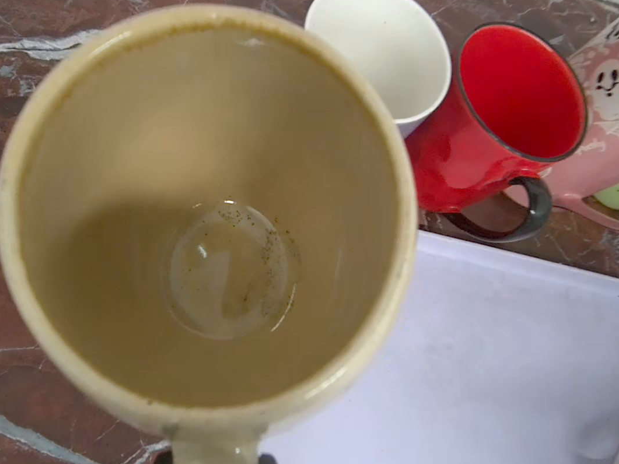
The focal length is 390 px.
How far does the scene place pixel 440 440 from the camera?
26.6 centimetres

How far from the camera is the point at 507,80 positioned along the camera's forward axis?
0.295m

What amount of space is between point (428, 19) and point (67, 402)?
28.9 cm

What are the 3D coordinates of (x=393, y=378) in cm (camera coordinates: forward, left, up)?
(26.7, -5.2, -9.0)

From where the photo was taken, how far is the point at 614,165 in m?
0.292

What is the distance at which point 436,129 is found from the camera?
0.265 meters

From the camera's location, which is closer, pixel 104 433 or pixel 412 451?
pixel 104 433

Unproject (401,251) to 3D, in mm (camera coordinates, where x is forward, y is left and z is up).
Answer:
(86, -18, -4)

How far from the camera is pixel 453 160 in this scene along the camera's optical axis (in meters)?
0.267

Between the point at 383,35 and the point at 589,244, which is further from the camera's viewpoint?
the point at 589,244

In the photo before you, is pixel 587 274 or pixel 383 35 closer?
pixel 383 35

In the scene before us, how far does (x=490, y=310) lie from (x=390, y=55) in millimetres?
181

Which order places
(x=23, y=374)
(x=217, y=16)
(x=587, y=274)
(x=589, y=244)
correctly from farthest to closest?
(x=589, y=244) > (x=587, y=274) > (x=23, y=374) > (x=217, y=16)

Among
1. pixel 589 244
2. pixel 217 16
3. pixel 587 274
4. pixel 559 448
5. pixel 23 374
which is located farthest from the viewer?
pixel 589 244

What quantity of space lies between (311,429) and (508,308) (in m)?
0.173

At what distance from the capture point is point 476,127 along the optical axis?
24.3 centimetres

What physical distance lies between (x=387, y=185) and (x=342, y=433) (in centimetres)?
19.5

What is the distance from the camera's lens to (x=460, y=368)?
0.288 meters

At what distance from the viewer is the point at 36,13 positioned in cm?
25.3

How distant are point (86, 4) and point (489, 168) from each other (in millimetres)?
292

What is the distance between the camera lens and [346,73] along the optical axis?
0.092 metres

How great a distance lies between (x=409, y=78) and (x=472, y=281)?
0.144 m

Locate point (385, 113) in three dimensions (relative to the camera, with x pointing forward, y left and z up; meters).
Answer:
(0.092, -0.015, 0.024)
